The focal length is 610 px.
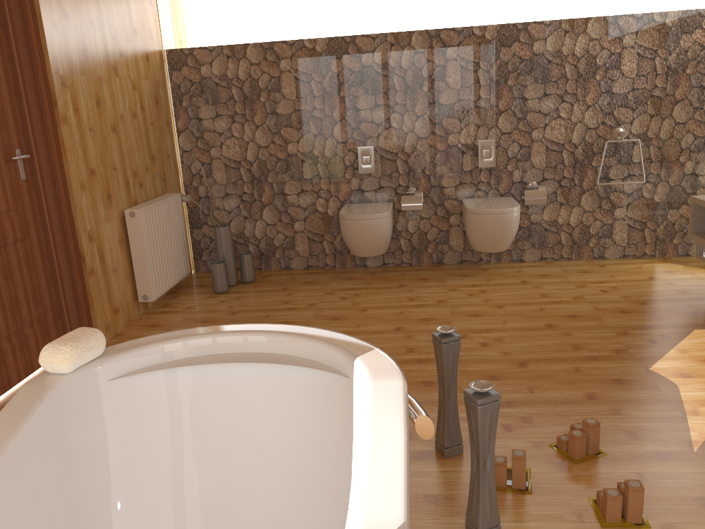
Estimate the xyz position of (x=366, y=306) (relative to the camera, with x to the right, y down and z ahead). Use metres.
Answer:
(0.09, 0.26, 3.88)

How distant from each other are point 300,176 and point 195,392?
3177 mm

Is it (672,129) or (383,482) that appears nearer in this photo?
(383,482)

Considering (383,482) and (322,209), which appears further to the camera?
(322,209)

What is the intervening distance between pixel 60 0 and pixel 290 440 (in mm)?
2808

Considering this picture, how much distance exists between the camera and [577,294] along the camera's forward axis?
385 centimetres

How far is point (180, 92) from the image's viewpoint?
4.55 metres

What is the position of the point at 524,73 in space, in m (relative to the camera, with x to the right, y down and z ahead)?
(1.21, -1.34, 4.28)

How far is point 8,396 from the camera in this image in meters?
2.92

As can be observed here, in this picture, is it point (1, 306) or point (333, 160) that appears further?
point (333, 160)

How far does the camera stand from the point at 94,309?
344cm

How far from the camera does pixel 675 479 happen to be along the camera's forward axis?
200 centimetres

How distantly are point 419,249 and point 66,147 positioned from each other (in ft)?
8.36

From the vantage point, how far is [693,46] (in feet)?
13.5

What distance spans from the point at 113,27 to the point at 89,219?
1.27 meters

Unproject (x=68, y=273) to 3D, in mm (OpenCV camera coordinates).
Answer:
(-1543, 47, 3316)

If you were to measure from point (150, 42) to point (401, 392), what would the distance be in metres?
3.86

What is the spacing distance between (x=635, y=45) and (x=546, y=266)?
5.32 feet

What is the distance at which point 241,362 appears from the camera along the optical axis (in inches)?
61.1

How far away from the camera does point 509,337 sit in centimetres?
324

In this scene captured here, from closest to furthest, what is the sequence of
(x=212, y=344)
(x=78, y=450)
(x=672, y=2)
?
1. (x=78, y=450)
2. (x=212, y=344)
3. (x=672, y=2)

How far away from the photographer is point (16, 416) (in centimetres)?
128

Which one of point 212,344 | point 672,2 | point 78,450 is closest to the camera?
point 78,450
